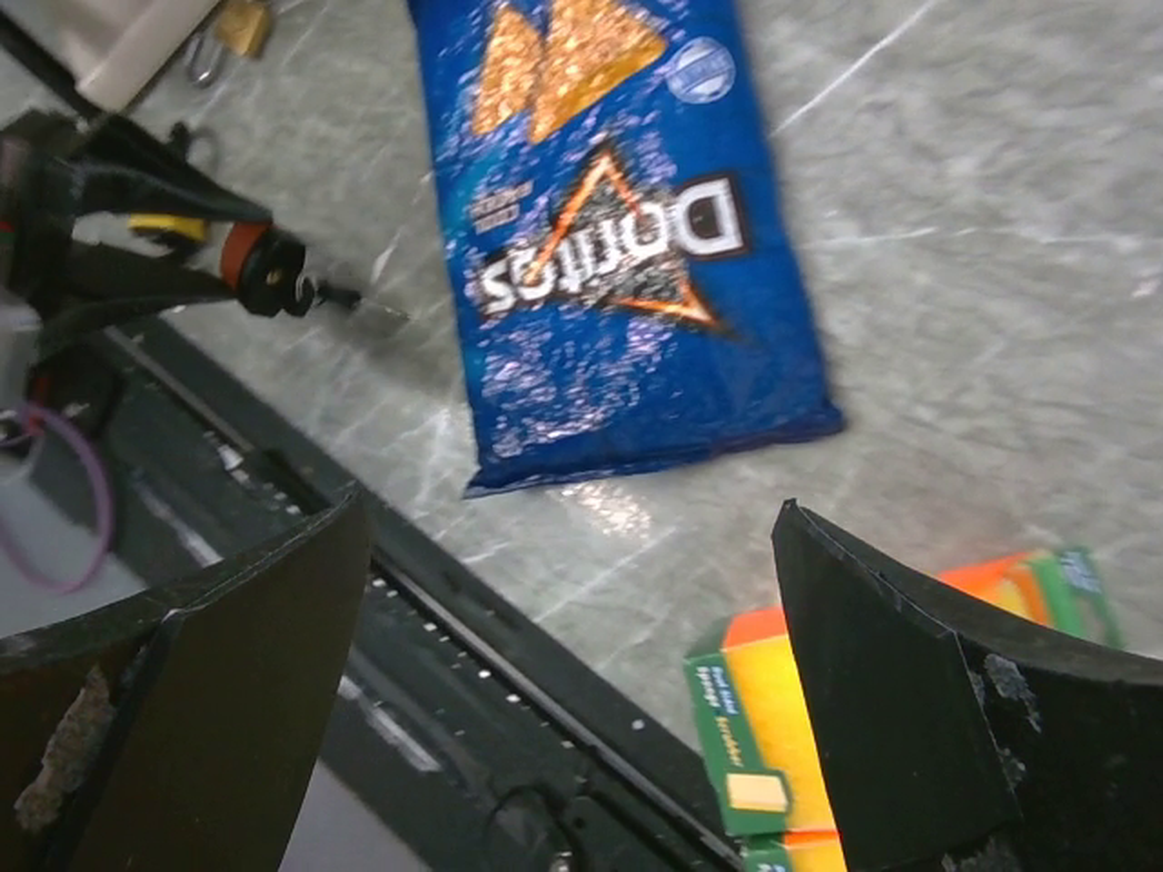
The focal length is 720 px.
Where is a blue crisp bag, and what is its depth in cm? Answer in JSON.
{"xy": [636, 317], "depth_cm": 32.4}
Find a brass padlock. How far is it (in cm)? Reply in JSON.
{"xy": [244, 26], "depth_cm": 45.2}
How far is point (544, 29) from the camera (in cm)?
34.4
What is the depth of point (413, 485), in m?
0.41
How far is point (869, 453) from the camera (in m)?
0.32
